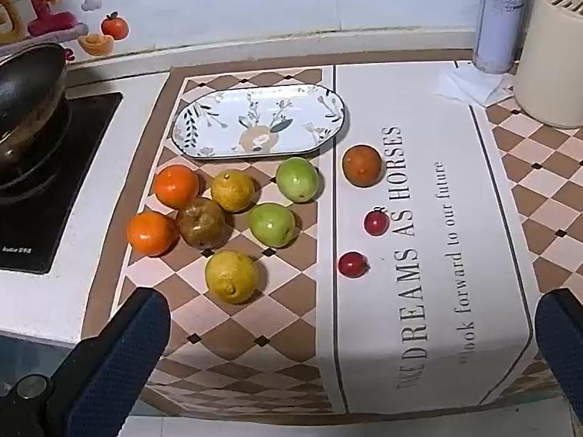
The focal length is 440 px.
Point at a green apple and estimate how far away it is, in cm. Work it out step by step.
Position in the image: (272, 223)
Edges: (249, 225), (296, 225)
Size in pixels = 296 - 249 = 47 px
True size: about 5.8 cm
Depth = focal length * true size / size in pixels = 440 * 5.8 / 47 = 54.3 cm
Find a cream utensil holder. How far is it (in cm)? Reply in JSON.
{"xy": [571, 51], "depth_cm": 57.1}
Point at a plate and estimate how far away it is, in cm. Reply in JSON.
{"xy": [276, 119], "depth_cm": 69.7}
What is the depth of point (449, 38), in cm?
80.3
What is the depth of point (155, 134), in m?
0.703
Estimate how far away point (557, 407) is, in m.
1.034
